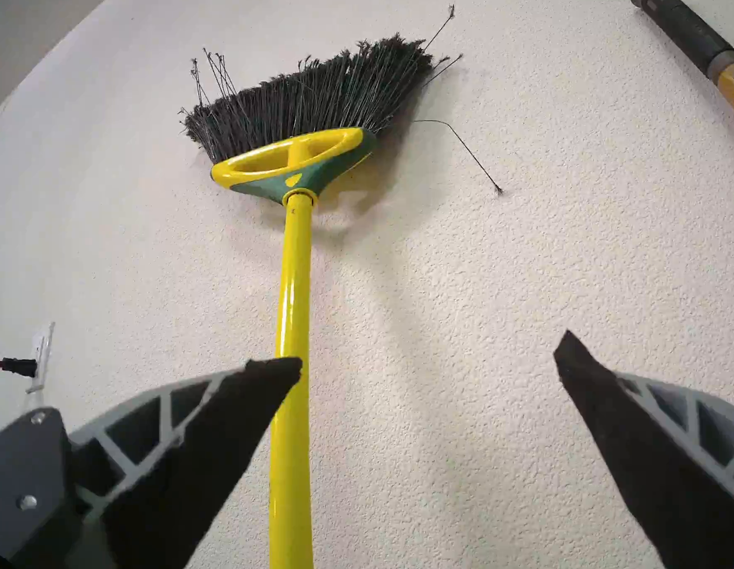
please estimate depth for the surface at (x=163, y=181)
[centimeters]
approx. 67.5 centimeters
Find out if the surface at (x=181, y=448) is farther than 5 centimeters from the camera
yes
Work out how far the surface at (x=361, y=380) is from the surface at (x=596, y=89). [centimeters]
approx. 37.5 centimeters
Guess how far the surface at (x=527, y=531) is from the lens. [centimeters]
approx. 26.8 centimeters
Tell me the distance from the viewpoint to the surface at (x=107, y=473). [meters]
approx. 0.070 meters
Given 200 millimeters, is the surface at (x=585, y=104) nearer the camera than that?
no
